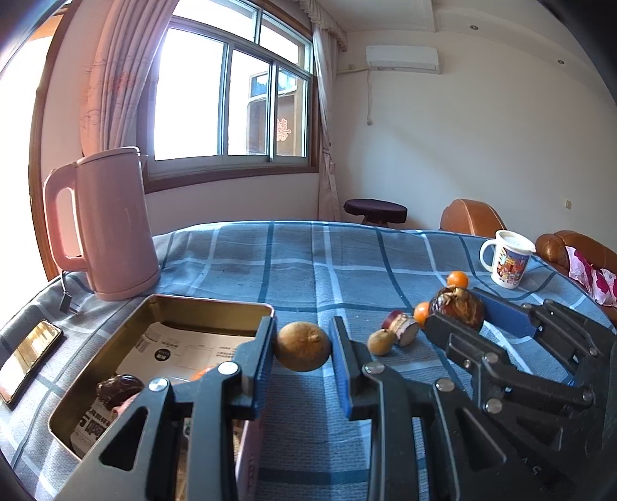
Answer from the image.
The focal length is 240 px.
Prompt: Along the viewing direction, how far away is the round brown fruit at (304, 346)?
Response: approximately 0.099 meters

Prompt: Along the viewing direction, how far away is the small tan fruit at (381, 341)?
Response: approximately 0.214 meters

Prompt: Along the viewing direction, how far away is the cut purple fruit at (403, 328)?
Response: approximately 0.220 meters

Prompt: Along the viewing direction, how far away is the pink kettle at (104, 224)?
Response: approximately 0.251 meters

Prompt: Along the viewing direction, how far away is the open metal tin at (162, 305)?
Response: approximately 0.232 meters

